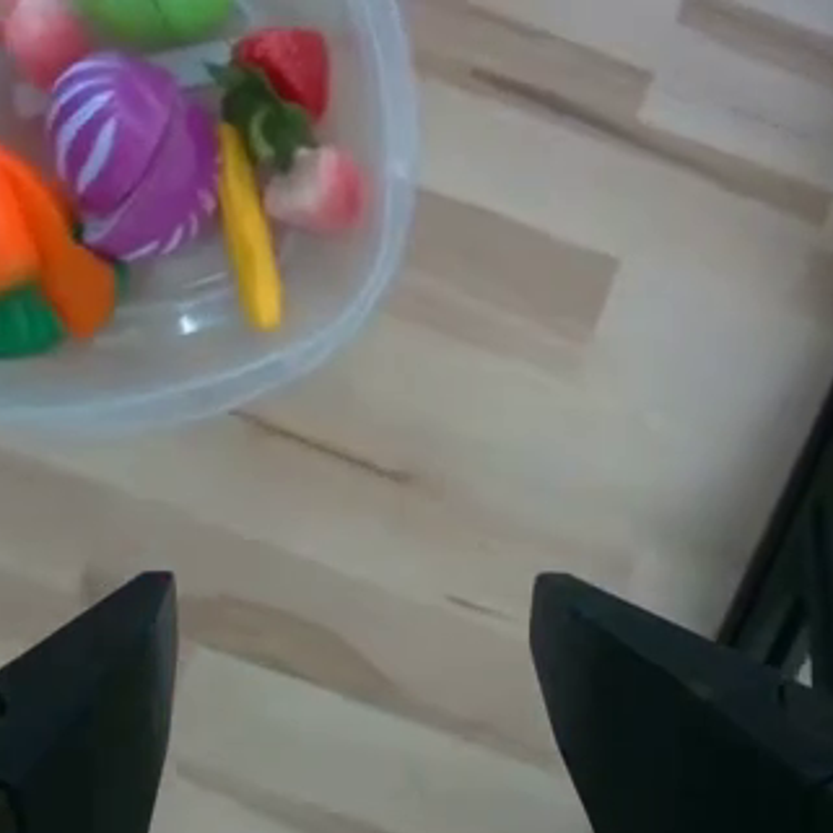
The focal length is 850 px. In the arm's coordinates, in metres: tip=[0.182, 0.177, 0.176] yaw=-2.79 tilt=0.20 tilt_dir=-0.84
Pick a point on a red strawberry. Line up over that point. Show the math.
Red strawberry: at (315, 195)
Spot straight below the gripper: (368, 429)
Gap right in the picture ≈ -0.017 m
Gap up in the picture ≈ 0.075 m
Picture right, in the arm's axes = (cos(yaw), sin(yaw)) = (cos(-2.79), sin(-2.79)) = (-0.939, -0.344)
Picture up, in the arm's axes = (-sin(yaw), cos(yaw)) = (0.344, -0.939)
Move = gap right · picture right + gap up · picture up = -0.017 · (-0.939, -0.344) + 0.075 · (0.344, -0.939) = (0.042, -0.065) m
New position = tip + move = (0.182, 0.177) + (0.042, -0.065) = (0.224, 0.112) m
Distance to move = √(0.042² + (-0.065)²) = 0.077 m
Lined up already (within 0.02 m)? 0.077 ≥ 0.02, so no
